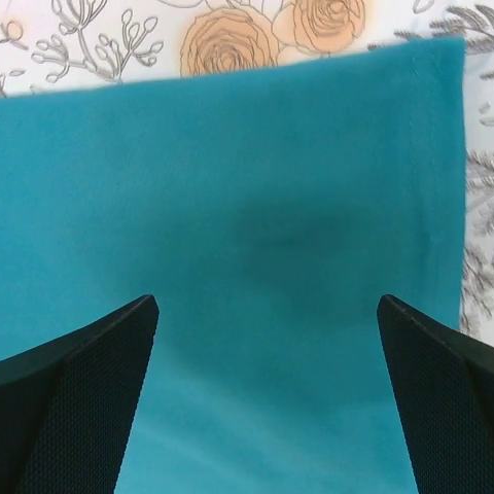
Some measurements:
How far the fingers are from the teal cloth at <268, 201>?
1.8 inches
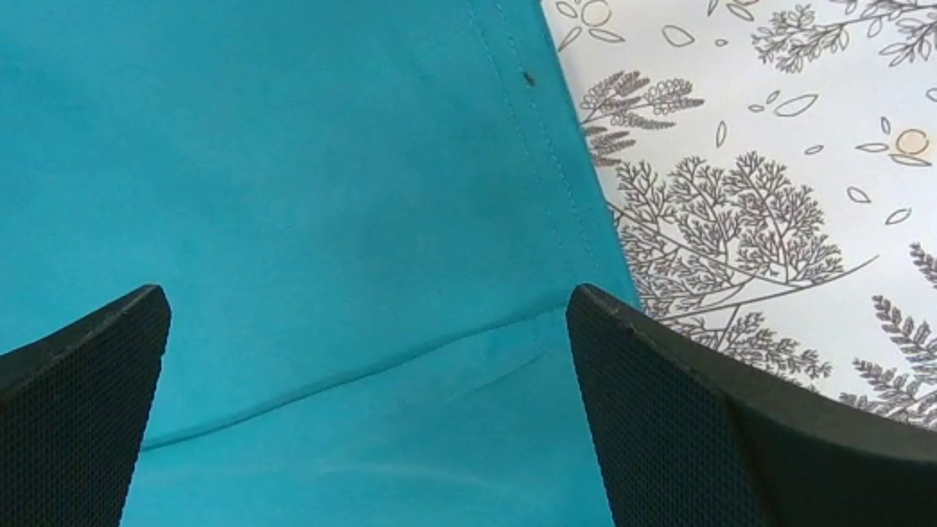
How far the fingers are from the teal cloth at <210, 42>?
5.0 inches
